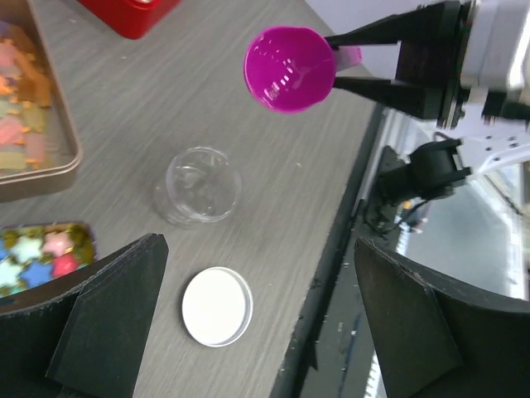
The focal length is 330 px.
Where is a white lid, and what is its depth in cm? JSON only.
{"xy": [218, 296], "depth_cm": 37.2}
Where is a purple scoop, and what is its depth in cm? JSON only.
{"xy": [290, 61], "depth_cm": 26.2}
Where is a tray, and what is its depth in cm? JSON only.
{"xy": [52, 176], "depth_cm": 27.3}
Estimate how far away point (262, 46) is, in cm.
23.3
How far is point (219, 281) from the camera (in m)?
0.378
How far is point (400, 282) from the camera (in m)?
0.099
